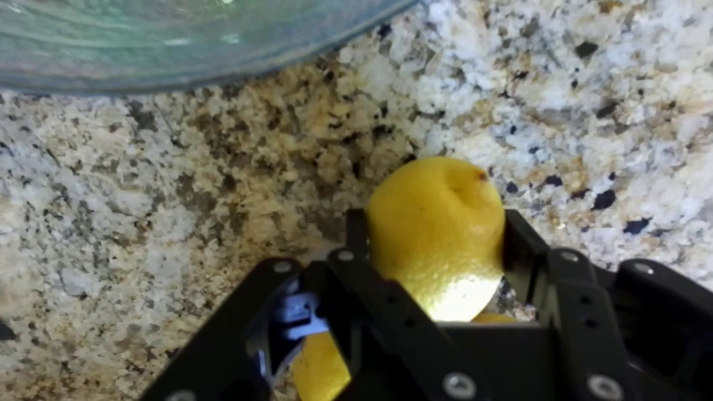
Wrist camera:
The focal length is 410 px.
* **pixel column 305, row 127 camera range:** 0.193 m
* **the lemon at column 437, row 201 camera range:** 0.146 m
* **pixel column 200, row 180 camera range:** 0.204 m
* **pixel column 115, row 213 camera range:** 0.212 m
